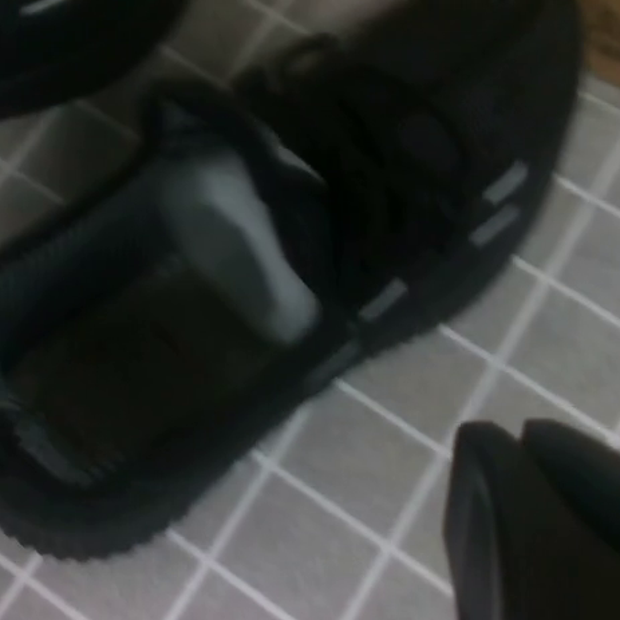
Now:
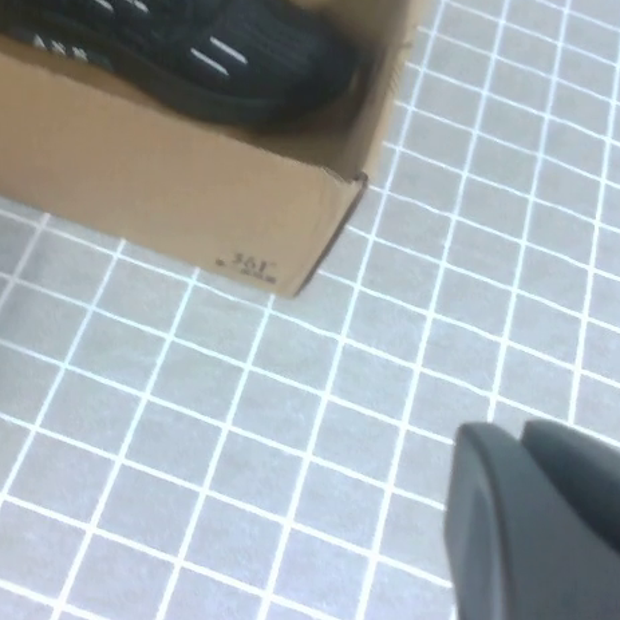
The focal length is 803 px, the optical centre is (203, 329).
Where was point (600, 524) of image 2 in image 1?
on the gripper
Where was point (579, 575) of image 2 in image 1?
on the gripper
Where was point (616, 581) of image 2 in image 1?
on the gripper
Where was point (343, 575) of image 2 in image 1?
out of view
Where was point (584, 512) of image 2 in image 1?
on the gripper
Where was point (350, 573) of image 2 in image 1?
out of view
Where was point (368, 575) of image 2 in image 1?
out of view
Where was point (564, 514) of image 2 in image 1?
on the gripper
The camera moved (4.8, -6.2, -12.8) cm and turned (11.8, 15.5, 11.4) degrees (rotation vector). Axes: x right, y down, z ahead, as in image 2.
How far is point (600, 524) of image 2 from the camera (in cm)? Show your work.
Match in image 1: it moves with the camera, so can't triangulate
Depth by eye: about 8.3 cm
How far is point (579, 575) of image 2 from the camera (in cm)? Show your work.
Match in image 1: it moves with the camera, so can't triangulate
Depth by eye: about 6.8 cm
